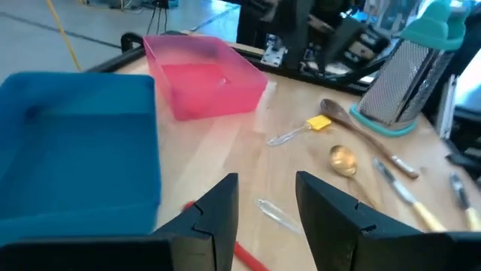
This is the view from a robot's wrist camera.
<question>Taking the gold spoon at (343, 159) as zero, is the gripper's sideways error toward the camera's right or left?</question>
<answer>Left</answer>
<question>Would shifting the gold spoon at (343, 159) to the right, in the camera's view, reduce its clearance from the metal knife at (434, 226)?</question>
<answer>Yes</answer>
